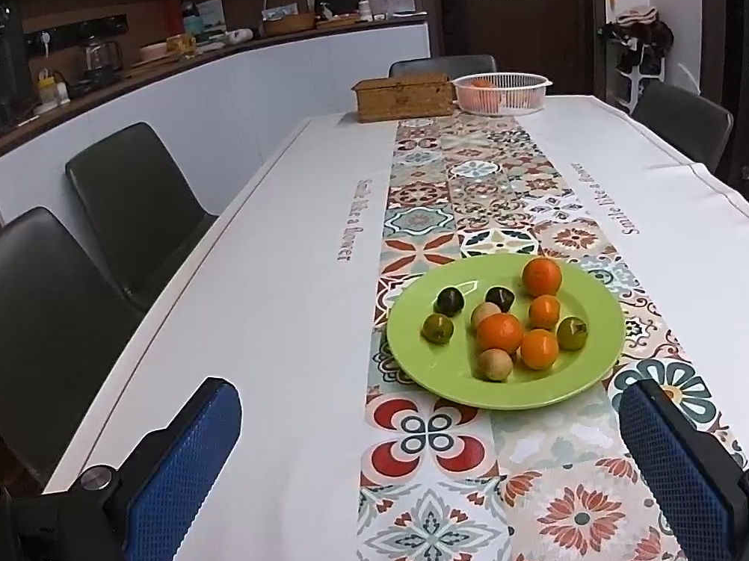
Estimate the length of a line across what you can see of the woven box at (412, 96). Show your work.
Real span ≈ 25.3 cm
Opposite edges: (357, 101), (453, 93)
Span in the image = √((453 − 357)² + (101 − 93)²) = 96 px
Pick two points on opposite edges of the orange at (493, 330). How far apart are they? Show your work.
Real span ≈ 4.0 cm
Opposite edges: (477, 327), (522, 336)
Span in the image = √((522 − 477)² + (336 − 327)²) = 46 px
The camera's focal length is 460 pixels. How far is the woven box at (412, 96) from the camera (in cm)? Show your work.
Distance = focal length × real span ÷ span in the image = 460 × 25.3 ÷ 96 = 121.2 cm
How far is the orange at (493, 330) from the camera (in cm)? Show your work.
Distance = focal length × real span ÷ span in the image = 460 × 4.0 ÷ 46 = 40.0 cm
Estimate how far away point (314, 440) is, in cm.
33.7
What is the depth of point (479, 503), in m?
0.278
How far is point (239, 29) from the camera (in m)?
1.972
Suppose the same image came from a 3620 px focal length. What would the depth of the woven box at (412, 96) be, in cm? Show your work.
Distance = focal length × real span ÷ span in the image = 3620 × 25.3 ÷ 96 = 954.0 cm
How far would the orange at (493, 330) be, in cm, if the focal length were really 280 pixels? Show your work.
Distance = focal length × real span ÷ span in the image = 280 × 4.0 ÷ 46 = 24.3 cm
